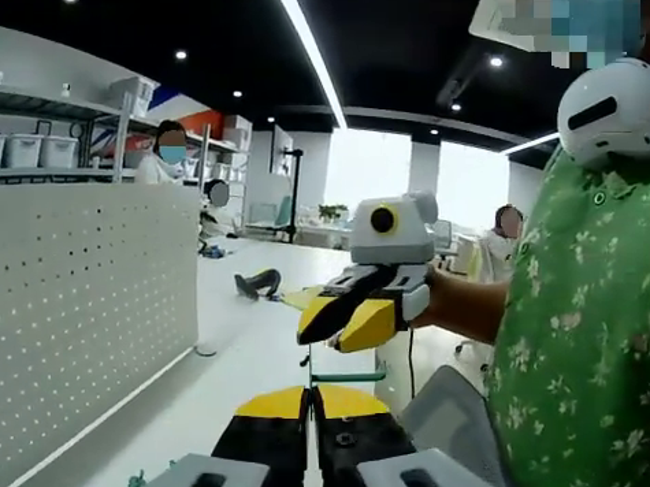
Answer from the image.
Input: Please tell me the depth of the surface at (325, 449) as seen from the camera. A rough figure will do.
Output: I'd say 6cm.
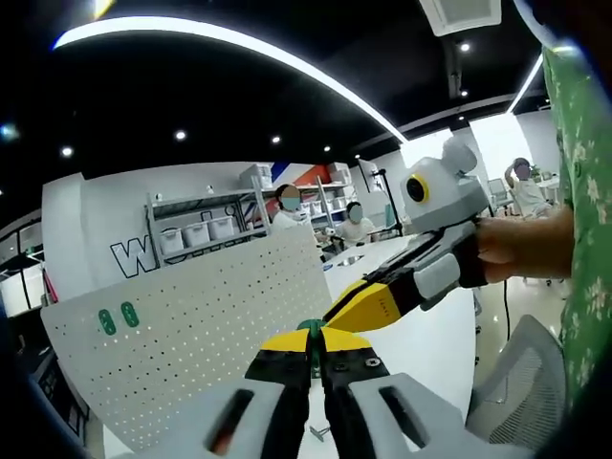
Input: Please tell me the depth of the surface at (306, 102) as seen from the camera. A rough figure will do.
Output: I'd say 277cm.
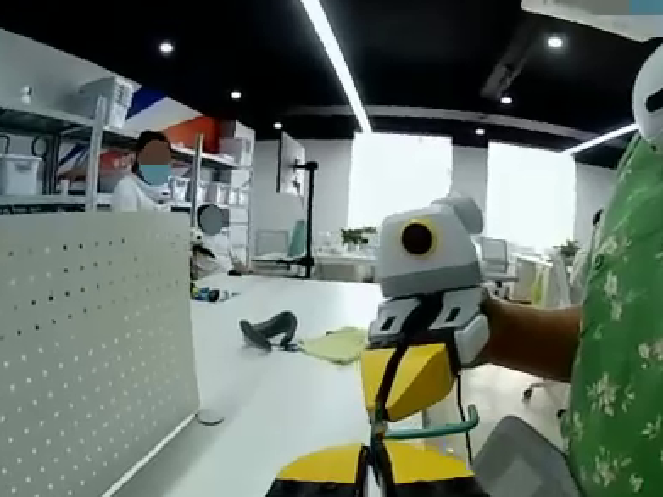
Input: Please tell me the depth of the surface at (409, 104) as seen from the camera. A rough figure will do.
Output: I'd say 490cm.
